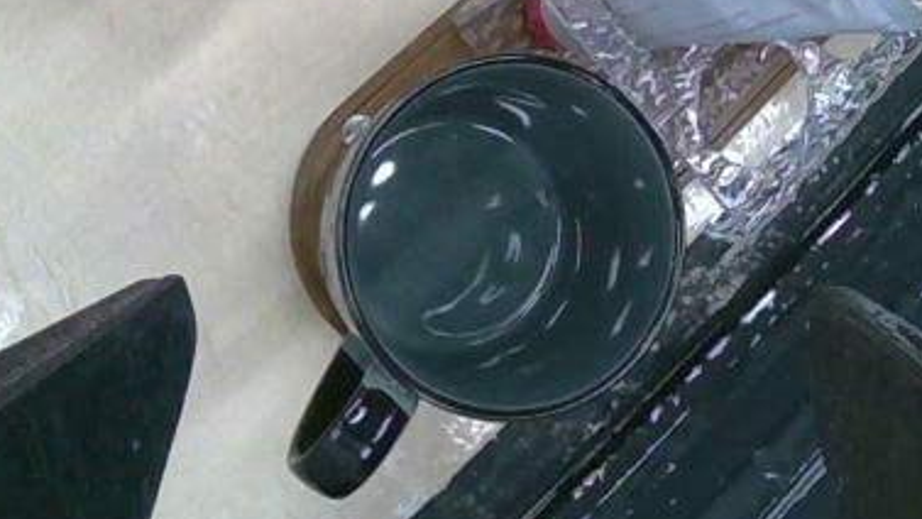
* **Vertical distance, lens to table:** 0.365 m
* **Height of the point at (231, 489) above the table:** 0.000 m
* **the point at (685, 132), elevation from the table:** 0.105 m
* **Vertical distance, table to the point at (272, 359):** 0.000 m
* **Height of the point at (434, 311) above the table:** 0.036 m
